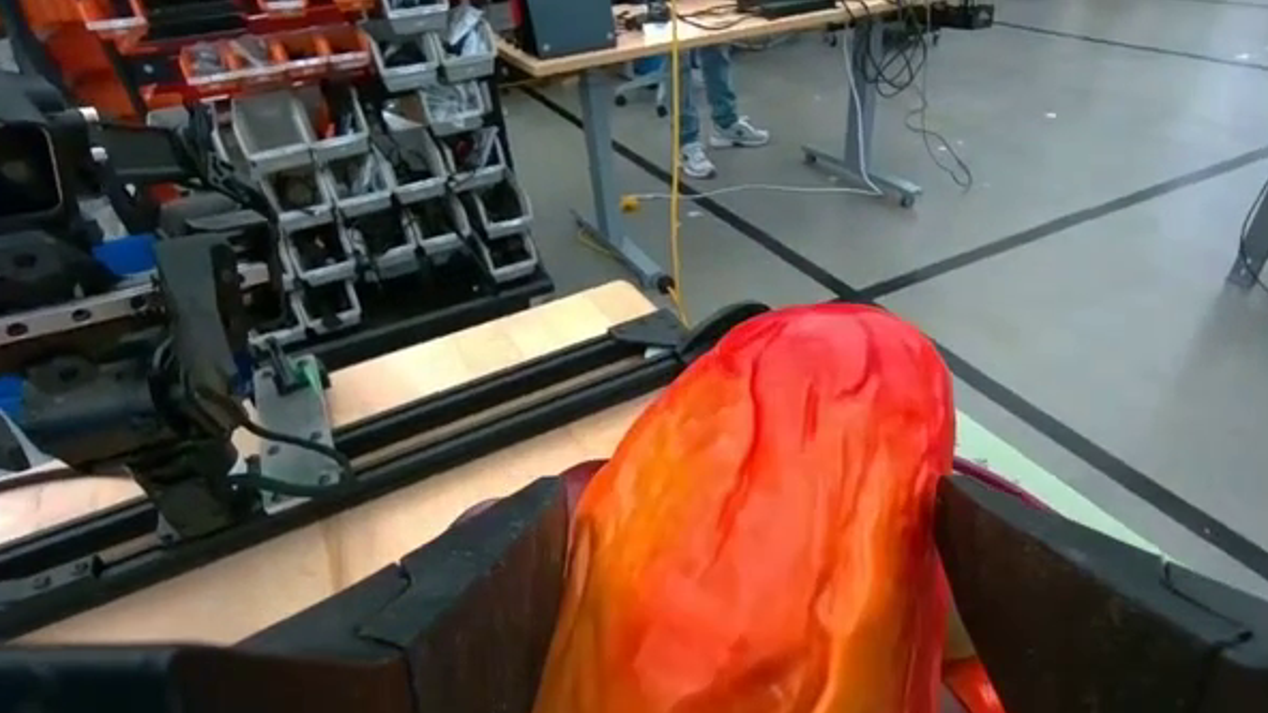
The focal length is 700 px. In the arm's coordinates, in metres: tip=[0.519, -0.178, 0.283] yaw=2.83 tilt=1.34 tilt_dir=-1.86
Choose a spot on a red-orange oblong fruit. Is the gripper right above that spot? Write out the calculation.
Red-orange oblong fruit: pixel (752, 626)
Where the gripper would land: (750, 500)
Offset right in the image: about -0.002 m
Offset up in the image: about -0.023 m
Image right, in the arm's axes = (cos(yaw), sin(yaw)) = (cos(2.83), sin(2.83)) = (-0.952, 0.307)
Image up, in the arm's axes = (-sin(yaw), cos(yaw)) = (-0.307, -0.952)
Move = offset right * image right + offset up * image up = -0.002 * (-0.952, 0.307) + (-0.023) * (-0.307, -0.952) = (0.009, 0.021) m
Goal = tip + move = (0.519, -0.178) + (0.009, 0.021) = (0.528, -0.157) m
Distance to move = sqrt(0.009^2 + 0.021^2) = 0.023 m
Lined up (within 0.02 m)? 0.023 >= 0.02, so no
